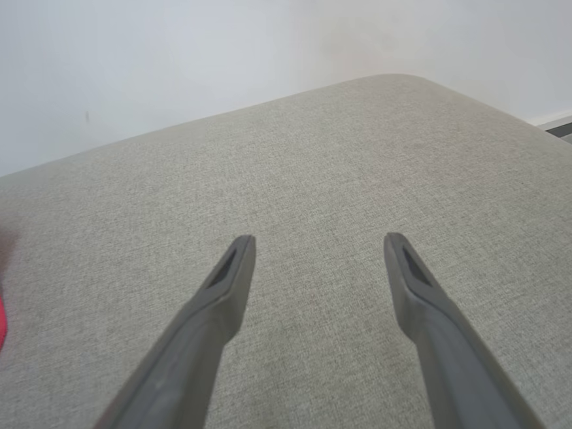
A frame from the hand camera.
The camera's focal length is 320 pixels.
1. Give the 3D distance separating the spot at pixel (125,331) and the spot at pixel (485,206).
Around 21.7cm
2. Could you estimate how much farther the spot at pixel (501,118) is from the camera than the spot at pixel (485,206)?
Around 9.5cm
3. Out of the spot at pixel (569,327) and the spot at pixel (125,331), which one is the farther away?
The spot at pixel (125,331)
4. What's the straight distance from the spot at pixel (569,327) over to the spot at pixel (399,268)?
Around 10.3cm
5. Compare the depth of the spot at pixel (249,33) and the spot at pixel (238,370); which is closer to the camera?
The spot at pixel (238,370)
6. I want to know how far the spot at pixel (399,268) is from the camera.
Around 8.8cm
